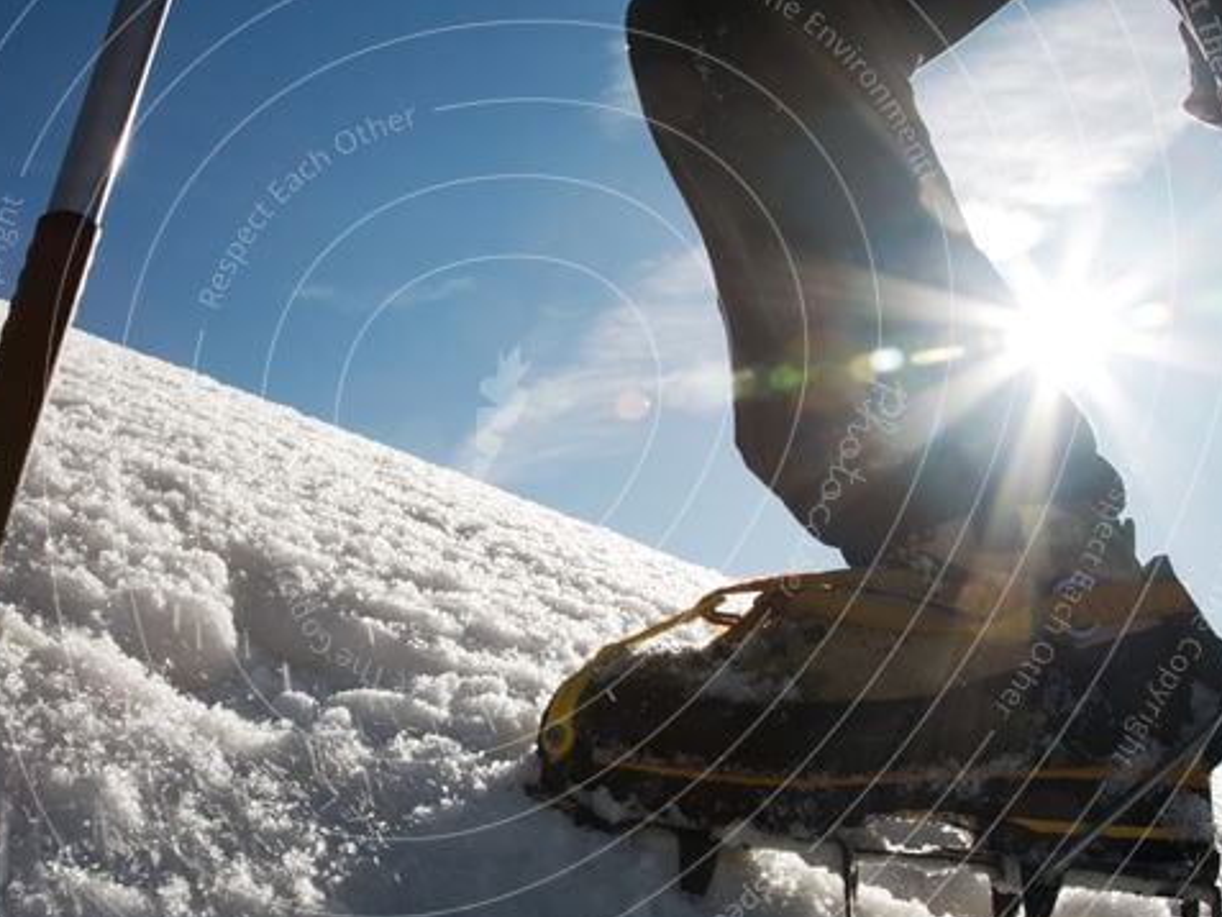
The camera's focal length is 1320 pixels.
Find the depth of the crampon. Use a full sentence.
The camera is separated from the crampon by 0.588m.
